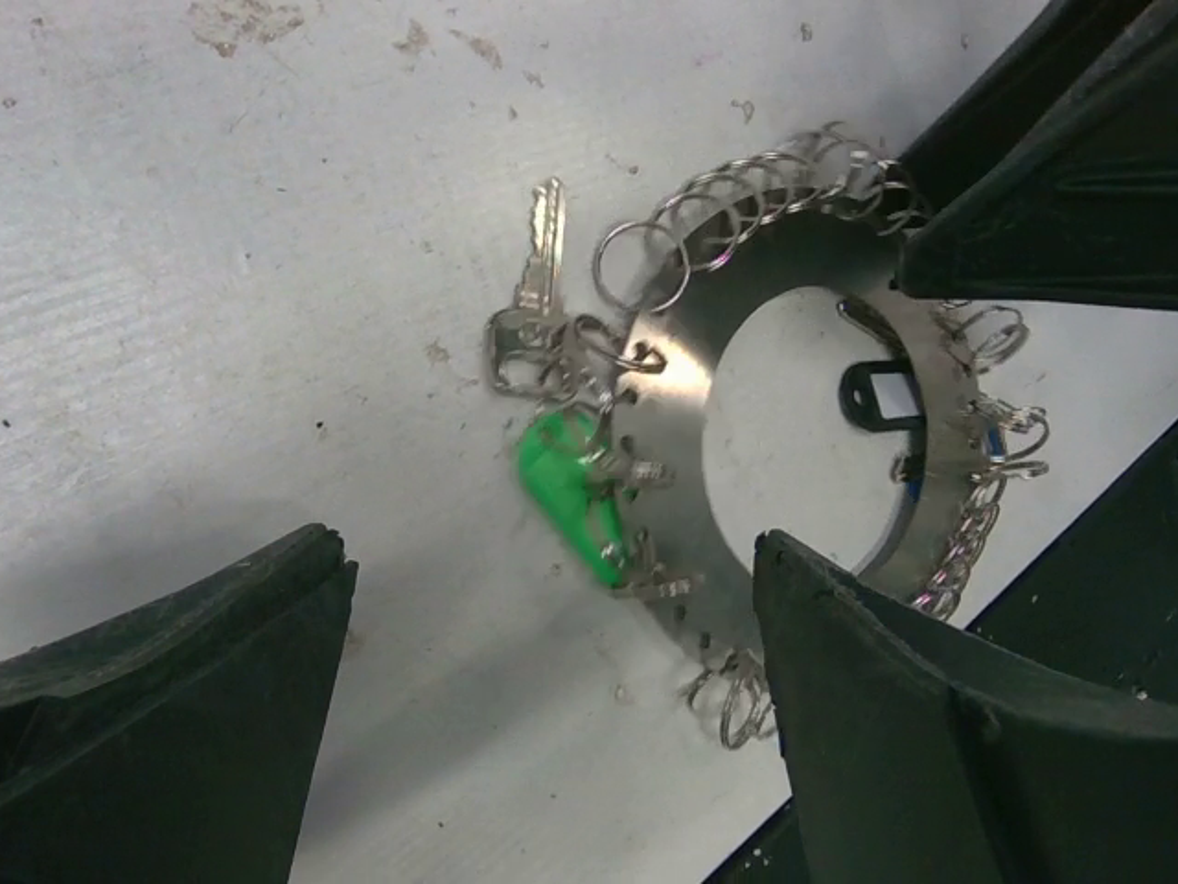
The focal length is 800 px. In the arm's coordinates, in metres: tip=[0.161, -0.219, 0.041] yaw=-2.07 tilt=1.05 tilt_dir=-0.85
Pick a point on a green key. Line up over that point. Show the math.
Green key: at (553, 459)
Going straight down, the gripper lands at: (476, 535)
Offset right in the image ≈ 0.019 m
Offset up in the image ≈ 0.018 m
Image right, in the arm's axes = (cos(yaw), sin(yaw)) = (cos(-2.07), sin(-2.07)) = (-0.479, -0.878)
Image up, in the arm's axes = (-sin(yaw), cos(yaw)) = (0.878, -0.479)
Move = offset right × image right + offset up × image up = 0.019 × (-0.479, -0.878) + 0.018 × (0.878, -0.479) = (0.007, -0.025) m
Target = tip + move = (0.161, -0.219) + (0.007, -0.025) = (0.168, -0.244) m
Length of the move = √(0.007² + (-0.025)²) = 0.026 m
Already lined up (within 0.02 m)? 0.026 ≥ 0.02, so no
